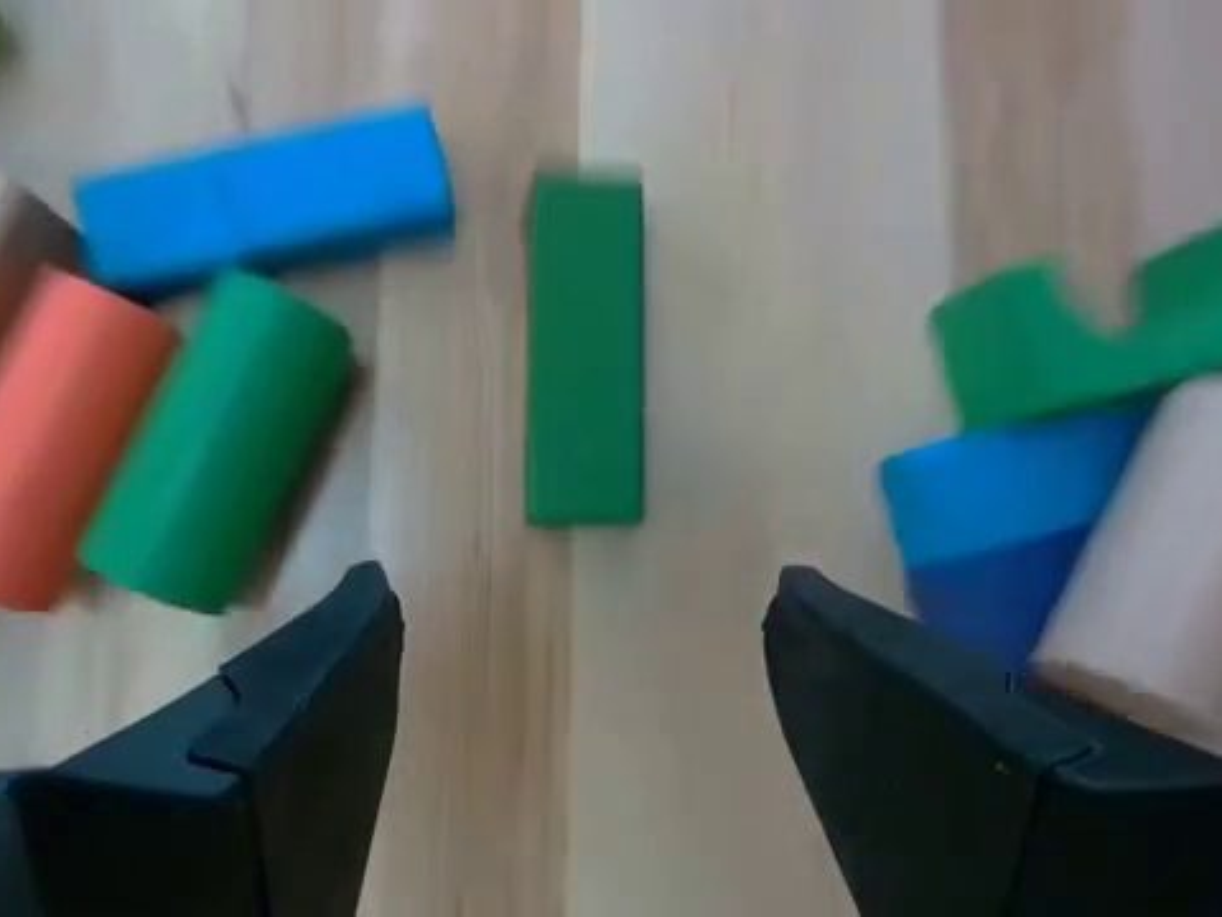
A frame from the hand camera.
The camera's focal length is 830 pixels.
**For a person facing the camera, which one is on their left, the green bar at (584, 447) or the long green block at (245, 408)?**
the green bar

**Which direction, right or left as seen in the image, should the green bar be nudged to get it farther from the long green block at (245, 408)?**
right

